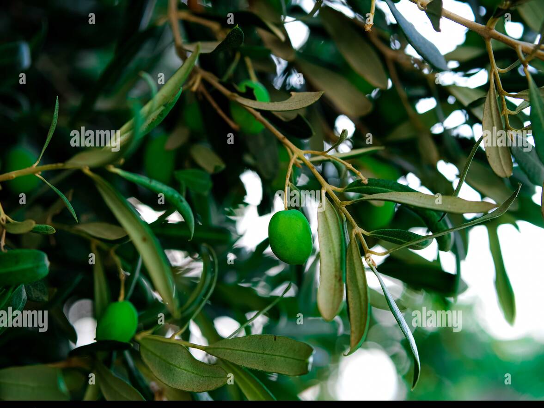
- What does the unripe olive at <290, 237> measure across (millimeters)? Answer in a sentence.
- To fit around the unripe olive at <290, 237>, the fingers should spread 18 mm.
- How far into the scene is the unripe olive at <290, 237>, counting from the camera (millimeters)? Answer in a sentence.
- The distance between the lens and the unripe olive at <290, 237> is 260 mm.
